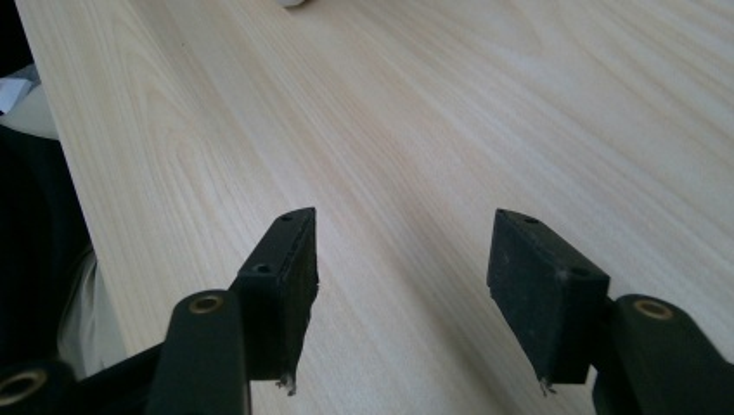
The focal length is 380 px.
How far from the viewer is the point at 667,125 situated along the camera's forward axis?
0.143m

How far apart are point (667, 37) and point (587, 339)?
149mm

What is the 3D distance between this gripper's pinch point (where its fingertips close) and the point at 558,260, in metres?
0.049

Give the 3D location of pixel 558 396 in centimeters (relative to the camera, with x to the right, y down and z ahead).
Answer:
(6.0, 5.9, 11.7)

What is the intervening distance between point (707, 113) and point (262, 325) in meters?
0.173

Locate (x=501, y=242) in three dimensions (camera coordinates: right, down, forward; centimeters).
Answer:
(3.4, 0.9, 9.6)

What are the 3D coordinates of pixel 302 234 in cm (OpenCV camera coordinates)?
(-1.6, 0.7, 9.1)

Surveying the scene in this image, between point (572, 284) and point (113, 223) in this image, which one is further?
point (113, 223)

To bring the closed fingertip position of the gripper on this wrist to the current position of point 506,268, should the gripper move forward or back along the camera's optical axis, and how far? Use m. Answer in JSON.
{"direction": "back", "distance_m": 0.019}

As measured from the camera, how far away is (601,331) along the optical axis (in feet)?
0.230

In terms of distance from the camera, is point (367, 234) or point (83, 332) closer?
point (367, 234)

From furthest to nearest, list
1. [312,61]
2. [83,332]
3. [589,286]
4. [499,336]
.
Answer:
[83,332] > [312,61] > [499,336] > [589,286]

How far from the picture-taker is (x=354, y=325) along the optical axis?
6.03 inches

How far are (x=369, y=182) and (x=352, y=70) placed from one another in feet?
0.209

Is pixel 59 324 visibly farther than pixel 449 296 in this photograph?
Yes

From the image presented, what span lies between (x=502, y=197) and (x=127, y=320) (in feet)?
0.615

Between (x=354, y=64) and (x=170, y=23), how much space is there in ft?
0.466

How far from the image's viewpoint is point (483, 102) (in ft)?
0.548

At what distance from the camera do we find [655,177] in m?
0.139

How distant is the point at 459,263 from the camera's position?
14.9cm

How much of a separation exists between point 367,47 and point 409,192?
84mm

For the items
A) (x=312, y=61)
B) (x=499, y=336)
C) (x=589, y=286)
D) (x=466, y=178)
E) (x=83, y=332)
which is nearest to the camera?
(x=589, y=286)

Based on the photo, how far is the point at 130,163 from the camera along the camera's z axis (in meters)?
0.217

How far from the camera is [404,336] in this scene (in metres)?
0.147

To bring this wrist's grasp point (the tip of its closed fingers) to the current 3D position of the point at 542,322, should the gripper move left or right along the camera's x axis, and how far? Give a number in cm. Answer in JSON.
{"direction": "right", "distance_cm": 2.7}

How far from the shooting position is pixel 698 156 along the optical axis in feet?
0.449

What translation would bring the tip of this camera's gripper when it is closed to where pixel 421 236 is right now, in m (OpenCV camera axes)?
(0.014, 0.005, 0.044)
